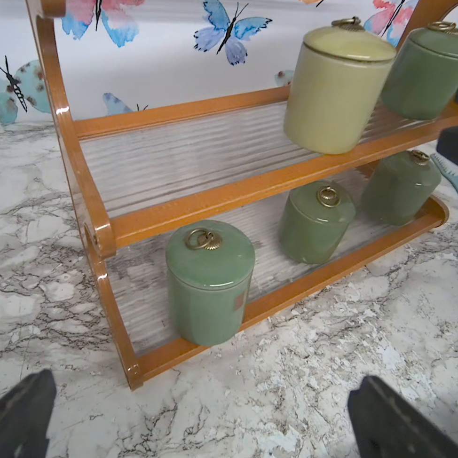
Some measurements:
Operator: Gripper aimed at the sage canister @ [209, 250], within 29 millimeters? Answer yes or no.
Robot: No
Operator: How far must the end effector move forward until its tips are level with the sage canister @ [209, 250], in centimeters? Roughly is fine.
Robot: 16
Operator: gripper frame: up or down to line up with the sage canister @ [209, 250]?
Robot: down
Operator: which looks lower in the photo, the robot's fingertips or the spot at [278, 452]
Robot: The spot at [278, 452]
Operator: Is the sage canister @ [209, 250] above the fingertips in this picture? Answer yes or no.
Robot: Yes
